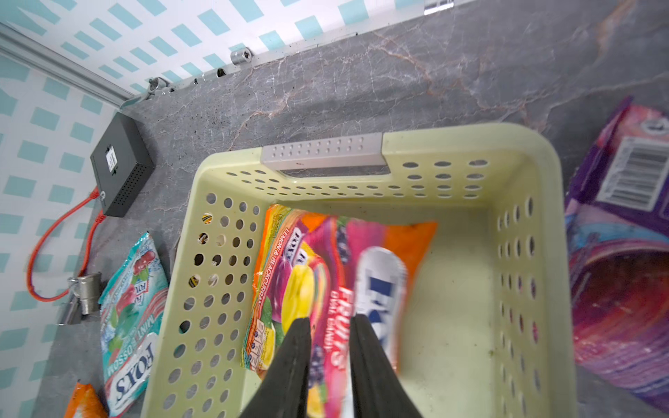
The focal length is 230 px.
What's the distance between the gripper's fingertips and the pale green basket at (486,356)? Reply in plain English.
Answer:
The pale green basket is 116 millimeters away.
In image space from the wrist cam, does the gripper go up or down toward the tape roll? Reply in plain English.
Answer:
Up, in the image.
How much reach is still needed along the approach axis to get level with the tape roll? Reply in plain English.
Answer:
Roughly 337 millimeters ahead of the tips.
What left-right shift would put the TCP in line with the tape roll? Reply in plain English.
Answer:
From here, 135 millimeters to the left.
